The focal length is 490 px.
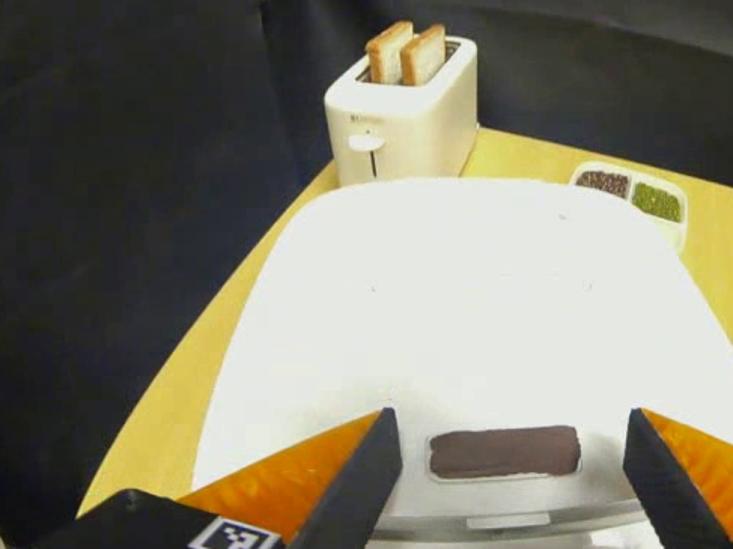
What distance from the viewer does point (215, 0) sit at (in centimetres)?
58.8

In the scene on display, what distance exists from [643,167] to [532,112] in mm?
195

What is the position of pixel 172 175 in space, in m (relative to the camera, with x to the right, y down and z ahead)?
(-0.327, -0.166, 0.725)

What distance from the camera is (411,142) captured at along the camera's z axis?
0.426 meters

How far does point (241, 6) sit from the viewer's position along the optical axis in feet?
2.043

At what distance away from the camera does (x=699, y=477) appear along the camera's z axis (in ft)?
0.296

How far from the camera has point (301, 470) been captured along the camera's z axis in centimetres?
12.6

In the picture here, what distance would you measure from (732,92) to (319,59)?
2.112 feet

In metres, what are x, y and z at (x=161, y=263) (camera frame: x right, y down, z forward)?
(-0.368, -0.011, 0.799)

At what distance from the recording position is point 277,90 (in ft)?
2.516

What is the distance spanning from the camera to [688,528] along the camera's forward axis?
79 millimetres

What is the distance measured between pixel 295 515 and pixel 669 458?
9.9cm

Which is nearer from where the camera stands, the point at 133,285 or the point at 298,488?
the point at 298,488

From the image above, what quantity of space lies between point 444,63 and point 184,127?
0.438 metres

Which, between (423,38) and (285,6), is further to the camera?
(285,6)

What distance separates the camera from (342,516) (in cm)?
11.2
